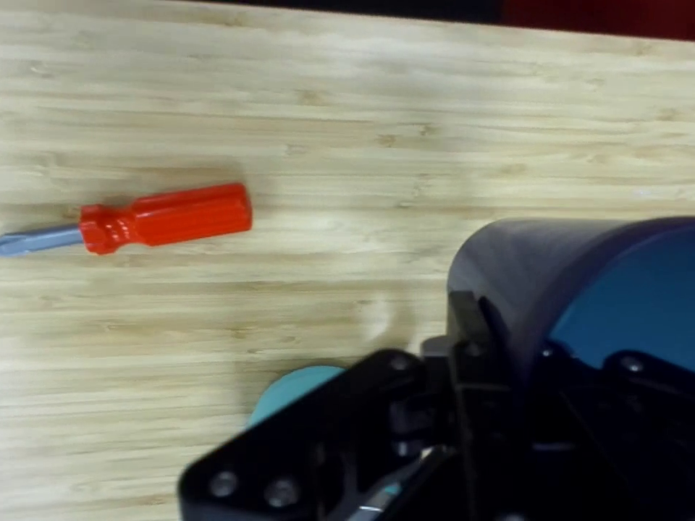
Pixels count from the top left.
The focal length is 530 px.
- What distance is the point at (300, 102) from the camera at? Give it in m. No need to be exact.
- about 0.27 m
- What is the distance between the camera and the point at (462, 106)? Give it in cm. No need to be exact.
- about 28 cm
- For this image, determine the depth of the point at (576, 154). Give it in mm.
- about 304 mm
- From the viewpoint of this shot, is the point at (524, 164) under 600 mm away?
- yes
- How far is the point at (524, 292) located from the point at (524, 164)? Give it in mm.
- about 189 mm
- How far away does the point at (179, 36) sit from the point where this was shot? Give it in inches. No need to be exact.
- about 10 in
